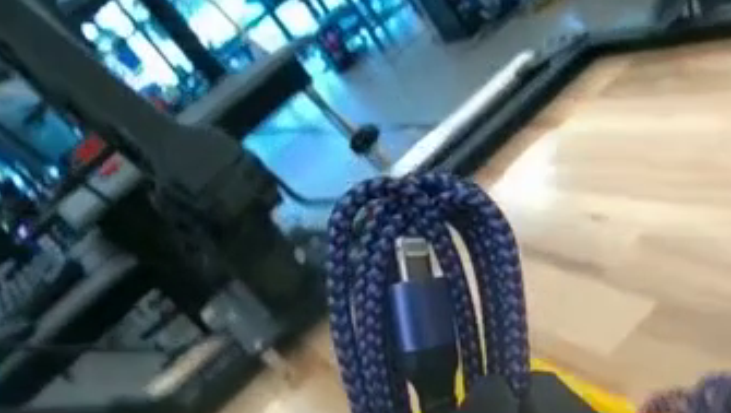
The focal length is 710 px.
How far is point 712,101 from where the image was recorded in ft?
1.56

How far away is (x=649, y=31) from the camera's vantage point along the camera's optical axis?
60.3cm

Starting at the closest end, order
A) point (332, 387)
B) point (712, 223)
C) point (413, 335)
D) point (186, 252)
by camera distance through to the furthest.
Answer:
point (413, 335) → point (712, 223) → point (332, 387) → point (186, 252)

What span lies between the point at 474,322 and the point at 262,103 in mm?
1063

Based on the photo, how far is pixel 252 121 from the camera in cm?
114.9

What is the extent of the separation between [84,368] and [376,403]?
1013 mm

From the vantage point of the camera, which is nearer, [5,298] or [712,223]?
[712,223]

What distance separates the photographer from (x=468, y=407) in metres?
0.09

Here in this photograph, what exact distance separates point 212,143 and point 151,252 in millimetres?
513

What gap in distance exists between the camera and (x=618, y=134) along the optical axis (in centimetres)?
52.6

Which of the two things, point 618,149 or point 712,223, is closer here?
point 712,223

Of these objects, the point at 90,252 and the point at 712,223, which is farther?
the point at 90,252

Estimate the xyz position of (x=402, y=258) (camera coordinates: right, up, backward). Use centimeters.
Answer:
(0.7, -0.9, -11.9)

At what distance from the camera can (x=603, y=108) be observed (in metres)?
0.58

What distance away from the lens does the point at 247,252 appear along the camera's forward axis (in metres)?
0.59

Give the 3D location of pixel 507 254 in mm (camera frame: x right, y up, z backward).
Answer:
(24, -8, -117)

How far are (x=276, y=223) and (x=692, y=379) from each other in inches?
15.59

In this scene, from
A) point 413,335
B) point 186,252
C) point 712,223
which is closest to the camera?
point 413,335

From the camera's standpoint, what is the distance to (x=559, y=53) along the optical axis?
27.74 inches

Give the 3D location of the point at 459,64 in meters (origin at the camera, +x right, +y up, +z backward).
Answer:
(0.647, 0.945, -4.852)

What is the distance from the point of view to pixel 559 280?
41.9 cm

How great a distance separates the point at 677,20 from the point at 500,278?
1.810ft

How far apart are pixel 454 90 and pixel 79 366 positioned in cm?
360.5
